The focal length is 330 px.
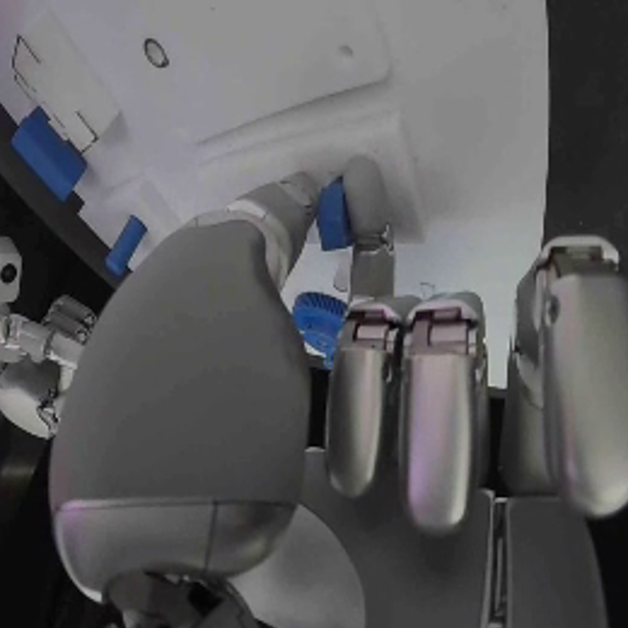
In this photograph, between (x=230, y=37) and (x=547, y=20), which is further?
(x=230, y=37)

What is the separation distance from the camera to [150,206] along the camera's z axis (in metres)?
0.207

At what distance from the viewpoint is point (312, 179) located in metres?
0.131

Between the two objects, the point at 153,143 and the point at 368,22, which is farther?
the point at 153,143

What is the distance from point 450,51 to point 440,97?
0.014m

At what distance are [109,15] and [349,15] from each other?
10.6 centimetres

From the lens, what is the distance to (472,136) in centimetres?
9.9

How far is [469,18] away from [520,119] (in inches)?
1.31

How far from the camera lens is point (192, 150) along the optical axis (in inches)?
6.32

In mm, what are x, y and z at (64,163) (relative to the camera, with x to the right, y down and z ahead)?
(-188, -85, 193)

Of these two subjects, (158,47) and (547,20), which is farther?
(158,47)

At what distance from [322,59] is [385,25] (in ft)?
0.071

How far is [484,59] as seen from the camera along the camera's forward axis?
0.078m

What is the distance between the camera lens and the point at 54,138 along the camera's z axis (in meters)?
0.182

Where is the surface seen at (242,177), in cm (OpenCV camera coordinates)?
(-3.5, -5.2, 15.0)

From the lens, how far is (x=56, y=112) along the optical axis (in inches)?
5.91

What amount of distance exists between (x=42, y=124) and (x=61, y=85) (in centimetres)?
8.0

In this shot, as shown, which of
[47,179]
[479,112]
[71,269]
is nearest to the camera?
[479,112]

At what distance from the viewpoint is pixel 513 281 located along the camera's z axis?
145 millimetres

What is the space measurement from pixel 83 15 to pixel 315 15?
0.119 metres

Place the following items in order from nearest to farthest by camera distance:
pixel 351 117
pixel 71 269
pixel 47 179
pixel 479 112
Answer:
pixel 479 112
pixel 351 117
pixel 47 179
pixel 71 269

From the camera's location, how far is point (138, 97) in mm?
141

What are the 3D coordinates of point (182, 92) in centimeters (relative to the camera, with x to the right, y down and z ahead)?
(-5.7, -7.5, 12.1)
